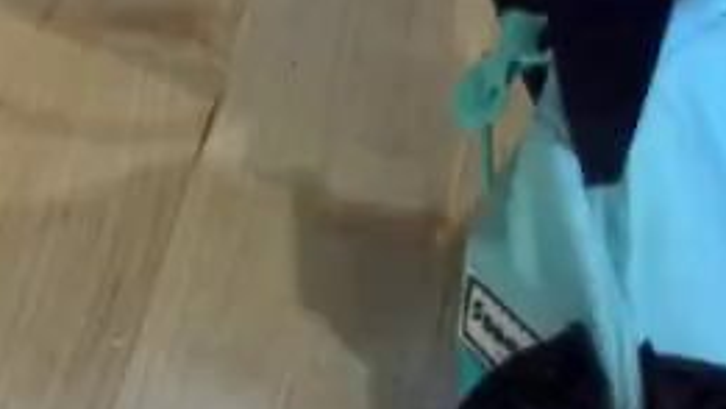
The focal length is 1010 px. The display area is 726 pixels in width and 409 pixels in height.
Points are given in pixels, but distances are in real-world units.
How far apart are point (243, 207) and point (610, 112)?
167mm

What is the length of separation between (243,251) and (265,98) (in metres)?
0.065

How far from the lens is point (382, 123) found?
37.6 cm

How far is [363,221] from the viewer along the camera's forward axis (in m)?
0.351

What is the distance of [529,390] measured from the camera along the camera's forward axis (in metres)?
0.174

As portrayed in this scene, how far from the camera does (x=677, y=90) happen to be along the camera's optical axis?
0.203 metres

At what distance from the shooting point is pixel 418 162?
37.0 centimetres

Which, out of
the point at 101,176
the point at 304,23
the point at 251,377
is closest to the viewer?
the point at 251,377

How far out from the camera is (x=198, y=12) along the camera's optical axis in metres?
0.389

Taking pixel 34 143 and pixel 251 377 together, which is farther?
pixel 34 143

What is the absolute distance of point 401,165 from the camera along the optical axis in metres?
0.367

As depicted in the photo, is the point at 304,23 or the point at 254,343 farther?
the point at 304,23

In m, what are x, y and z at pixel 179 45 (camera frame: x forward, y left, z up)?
(0.378, 0.066, 0.056)

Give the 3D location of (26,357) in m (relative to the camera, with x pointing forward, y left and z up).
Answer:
(0.300, 0.100, -0.046)

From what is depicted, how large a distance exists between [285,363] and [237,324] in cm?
2.0

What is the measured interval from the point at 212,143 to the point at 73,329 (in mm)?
85

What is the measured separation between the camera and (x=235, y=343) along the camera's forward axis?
31.6 centimetres

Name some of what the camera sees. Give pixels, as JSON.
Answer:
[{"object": "bag", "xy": [702, 179]}]
